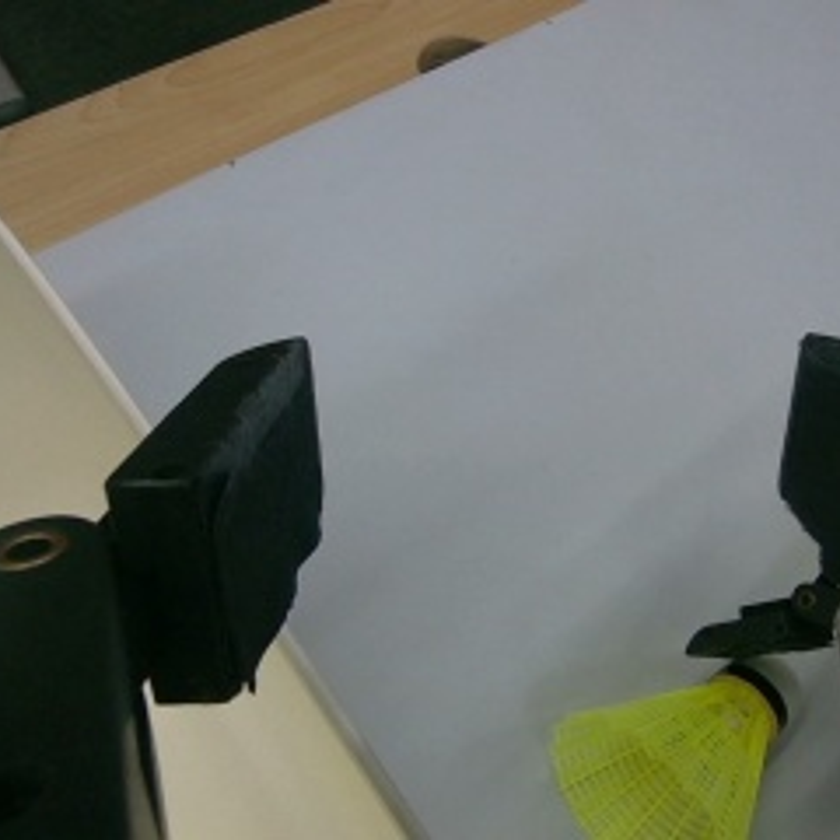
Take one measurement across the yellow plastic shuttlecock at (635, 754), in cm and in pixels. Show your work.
Physical span ~ 6.5 cm
Endpoints: (554, 754), (764, 754)
Span in pixels = 764 - 554 = 210 px
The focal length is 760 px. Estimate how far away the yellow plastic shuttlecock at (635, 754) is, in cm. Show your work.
Depth = focal length * physical span / span in pixels = 760 * 6.5 / 210 = 23.5 cm
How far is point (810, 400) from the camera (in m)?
0.10
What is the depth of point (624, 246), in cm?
35.9
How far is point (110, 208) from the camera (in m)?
0.36
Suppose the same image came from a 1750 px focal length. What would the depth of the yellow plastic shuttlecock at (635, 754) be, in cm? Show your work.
Depth = focal length * physical span / span in pixels = 1750 * 6.5 / 210 = 54.2 cm
